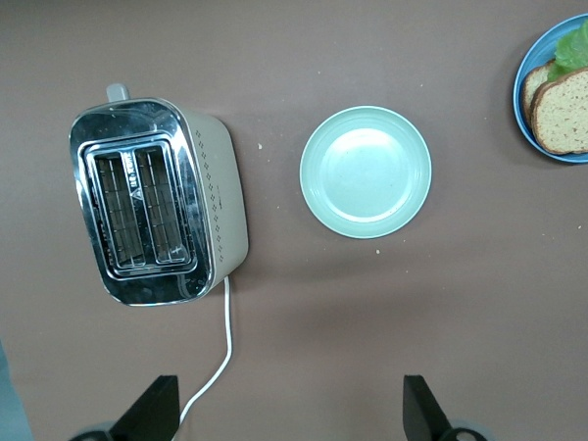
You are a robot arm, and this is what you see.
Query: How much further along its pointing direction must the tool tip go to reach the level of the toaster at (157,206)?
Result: 30.8 centimeters
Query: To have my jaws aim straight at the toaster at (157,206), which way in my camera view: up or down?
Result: up
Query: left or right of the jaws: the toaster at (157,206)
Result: left
